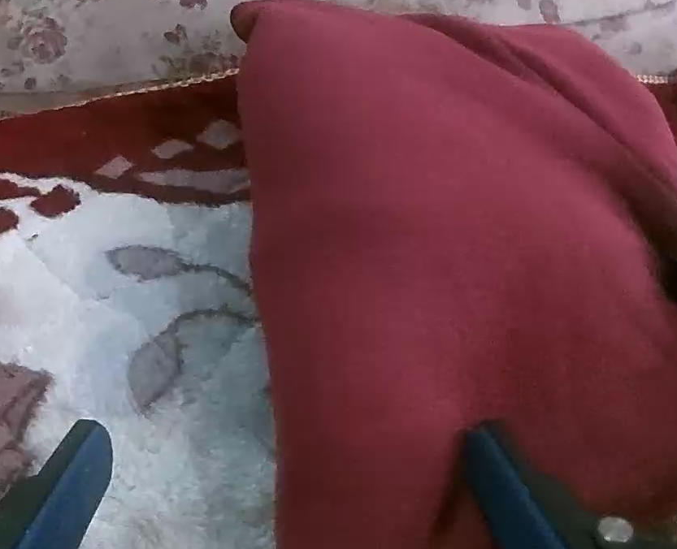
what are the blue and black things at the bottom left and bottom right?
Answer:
gripper fingers
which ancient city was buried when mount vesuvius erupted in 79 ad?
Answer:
pompeii
How far away does pixel (x=343, y=100) sit from the point where this was shot?
Answer:
158 millimetres
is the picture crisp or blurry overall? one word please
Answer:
blurry
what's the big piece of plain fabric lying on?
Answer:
a patterned rug
